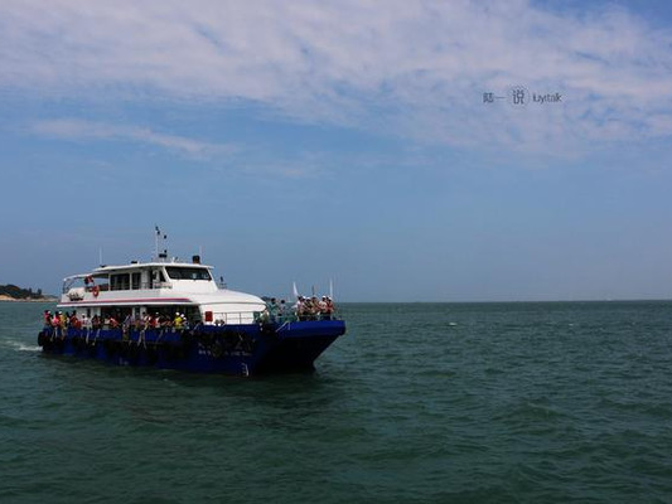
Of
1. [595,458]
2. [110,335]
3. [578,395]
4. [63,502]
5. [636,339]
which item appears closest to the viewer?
[63,502]

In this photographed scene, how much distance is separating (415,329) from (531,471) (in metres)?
55.3

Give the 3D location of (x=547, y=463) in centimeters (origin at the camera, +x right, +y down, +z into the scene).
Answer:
(473, 473, 1455)

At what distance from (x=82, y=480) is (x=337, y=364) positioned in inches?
790

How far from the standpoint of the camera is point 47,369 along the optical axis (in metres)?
30.1

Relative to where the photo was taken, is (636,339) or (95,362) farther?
(636,339)

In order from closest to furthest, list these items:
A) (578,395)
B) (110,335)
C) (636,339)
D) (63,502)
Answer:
(63,502), (578,395), (110,335), (636,339)

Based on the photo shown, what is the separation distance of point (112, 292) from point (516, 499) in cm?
2537

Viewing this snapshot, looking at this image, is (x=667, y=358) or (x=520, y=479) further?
(x=667, y=358)

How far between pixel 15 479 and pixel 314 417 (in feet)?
27.5

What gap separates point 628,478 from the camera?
13538mm

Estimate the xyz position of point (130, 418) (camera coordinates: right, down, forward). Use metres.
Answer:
(-6.01, 4.89, 18.74)

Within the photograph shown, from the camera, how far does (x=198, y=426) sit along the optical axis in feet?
58.5

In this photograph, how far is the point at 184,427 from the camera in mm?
17659

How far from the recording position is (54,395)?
75.6 ft

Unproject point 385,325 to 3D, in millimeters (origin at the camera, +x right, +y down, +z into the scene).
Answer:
(5907, 8901, 77902)

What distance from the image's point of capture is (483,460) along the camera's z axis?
1470 centimetres

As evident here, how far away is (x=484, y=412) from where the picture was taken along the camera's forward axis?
2008 cm

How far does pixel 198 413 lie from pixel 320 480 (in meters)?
7.21

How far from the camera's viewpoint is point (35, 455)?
1504cm

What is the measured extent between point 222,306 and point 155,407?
812 centimetres

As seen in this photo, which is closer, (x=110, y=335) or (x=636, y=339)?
(x=110, y=335)

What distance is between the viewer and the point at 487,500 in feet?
40.1
